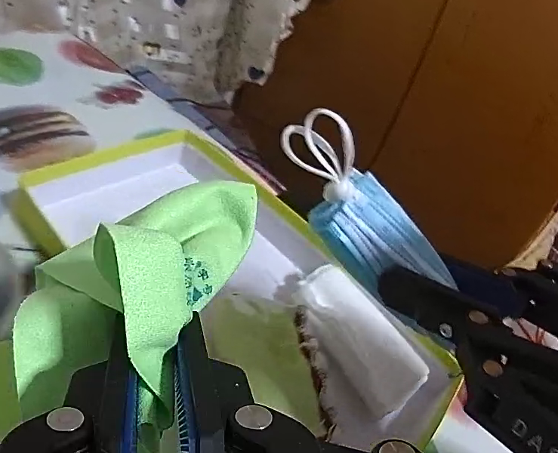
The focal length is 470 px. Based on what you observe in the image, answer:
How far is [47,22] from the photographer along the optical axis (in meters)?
0.573

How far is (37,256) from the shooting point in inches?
10.21

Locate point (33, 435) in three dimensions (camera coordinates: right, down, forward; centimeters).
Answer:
(-4.0, 3.7, 6.7)

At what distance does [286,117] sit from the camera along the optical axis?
44.61 inches

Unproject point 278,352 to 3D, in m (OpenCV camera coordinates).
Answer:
(0.001, 0.065, 0.237)

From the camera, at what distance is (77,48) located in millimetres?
476

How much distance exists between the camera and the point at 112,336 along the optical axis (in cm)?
9.7

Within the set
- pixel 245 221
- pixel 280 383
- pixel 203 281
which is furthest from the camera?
pixel 280 383

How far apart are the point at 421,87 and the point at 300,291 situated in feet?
2.496

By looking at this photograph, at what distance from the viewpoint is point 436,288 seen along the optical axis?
0.175 m

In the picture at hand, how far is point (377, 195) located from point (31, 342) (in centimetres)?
14.2

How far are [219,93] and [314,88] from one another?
0.228 m

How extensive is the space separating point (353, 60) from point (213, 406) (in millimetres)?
999

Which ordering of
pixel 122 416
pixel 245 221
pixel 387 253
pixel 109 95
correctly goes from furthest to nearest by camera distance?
pixel 109 95 > pixel 387 253 > pixel 245 221 > pixel 122 416

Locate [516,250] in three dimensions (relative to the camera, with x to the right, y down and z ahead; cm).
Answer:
(51.9, 5.4, 91.0)

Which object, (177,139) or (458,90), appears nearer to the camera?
(177,139)

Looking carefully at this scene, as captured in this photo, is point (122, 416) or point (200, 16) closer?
point (122, 416)

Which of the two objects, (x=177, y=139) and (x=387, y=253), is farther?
(x=177, y=139)

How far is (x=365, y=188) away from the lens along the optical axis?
190mm

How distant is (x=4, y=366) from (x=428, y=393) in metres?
0.251

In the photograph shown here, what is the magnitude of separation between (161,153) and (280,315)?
174mm

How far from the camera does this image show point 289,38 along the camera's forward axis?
3.423 feet

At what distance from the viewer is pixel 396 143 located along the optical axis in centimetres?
99.7
